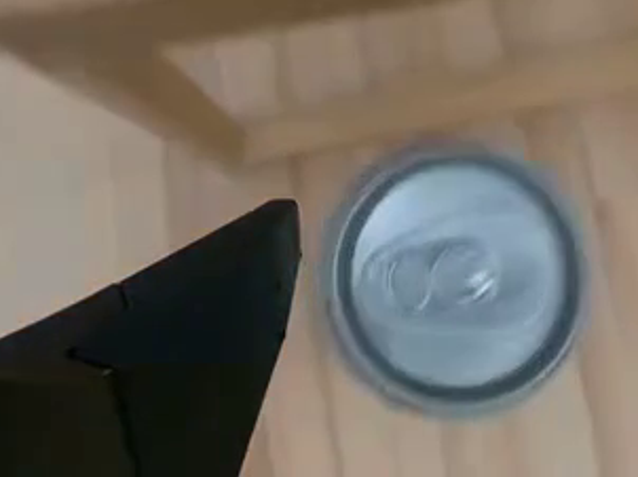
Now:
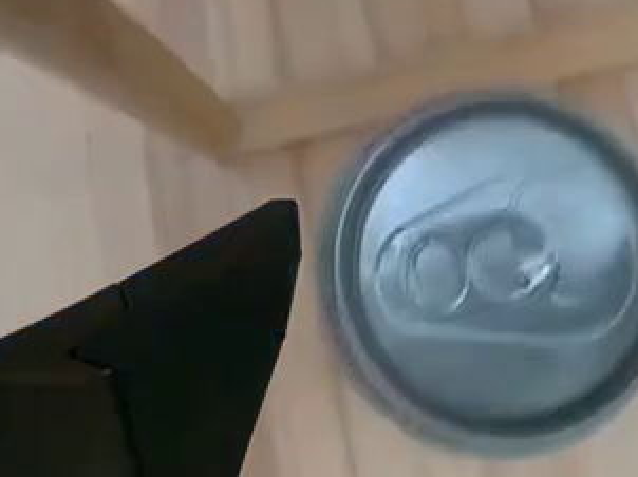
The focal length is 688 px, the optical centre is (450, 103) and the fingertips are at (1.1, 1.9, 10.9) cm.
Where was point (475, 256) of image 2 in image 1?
[436, 271]
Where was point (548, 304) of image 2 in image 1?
[489, 306]
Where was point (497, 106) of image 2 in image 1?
[461, 160]
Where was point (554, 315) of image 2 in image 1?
[494, 314]
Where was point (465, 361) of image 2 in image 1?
[428, 347]
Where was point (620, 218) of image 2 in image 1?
[546, 244]
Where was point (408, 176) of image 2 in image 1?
[392, 207]
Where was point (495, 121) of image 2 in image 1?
[456, 169]
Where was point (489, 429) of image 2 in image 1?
[446, 397]
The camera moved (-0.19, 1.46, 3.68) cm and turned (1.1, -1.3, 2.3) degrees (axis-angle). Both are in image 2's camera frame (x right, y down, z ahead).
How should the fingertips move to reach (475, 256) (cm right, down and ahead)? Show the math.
In image 1: (436, 271)
Lens distortion: small
Corrected for the turn = (436, 271) rotated by (-1.1, 1.3, -2.3) degrees = (459, 285)
Shift in y = 285 − 256 = 29 px
Pixels from centre = 285 − 103 = 182 px
Depth = (focal length × move down − pixels from centre × move ahead) / shift = (688 × 1.46 − 182 × 3.68) / 29 = (1004.48 − 669.76) / 29 = 334.72 / 29 = 11.5 cm
Right of the camera = (x − centre x) × depth / focal length = (475 − 450) × 11.5 / 688 = 0.4 cm
Down from the camera = (y − centre y) × depth / focal length = (256 − 103) × 11.5 / 688 = 2.6 cm
From the fingertips = (right, down, depth) − fingertips = (0.4, 2.6, 11.5) − (1.1, 1.9, 10.9) = (-0.7, 0.7, 0.6) cm
Between the fingers? yes
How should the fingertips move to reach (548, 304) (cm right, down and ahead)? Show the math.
In image 1: (489, 306)
Lens distortion: small
Corrected for the turn = (489, 306) rotated by (-1.1, 1.3, -2.3) degrees = (513, 319)
Shift in x = 513 − 548 = -35 px
Pixels from centre = 513 − 450 = 63 px
Depth = (focal length × move right − pixels from centre × move ahead) / shift = (688 × (-0.19) − 63 × 3.68) / (-35) = (-130.72 − 231.84) / (-35) = -362.56 / (-35) = 10.4 cm
Right of the camera = (x − centre x) × depth / focal length = (548 − 450) × 10.4 / 688 = 1.5 cm
Down from the camera = (y − centre y) × depth / focal length = (304 − 103) × 10.4 / 688 = 3.0 cm
From the fingertips = (right, down, depth) − fingertips = (1.5, 3.0, 10.4) − (1.1, 1.9, 10.9) = (0.4, 1.1, -0.5) cm
Between the fingers? yes
